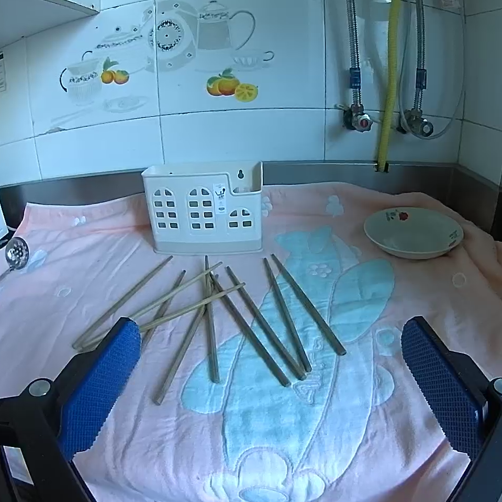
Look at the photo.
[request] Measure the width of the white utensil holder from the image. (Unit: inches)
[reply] approximately 7.4 inches
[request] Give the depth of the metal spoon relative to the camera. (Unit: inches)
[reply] approximately 19.1 inches
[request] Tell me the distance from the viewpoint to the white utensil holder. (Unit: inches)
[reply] approximately 19.8 inches
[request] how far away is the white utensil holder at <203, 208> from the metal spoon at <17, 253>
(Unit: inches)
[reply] approximately 15.5 inches
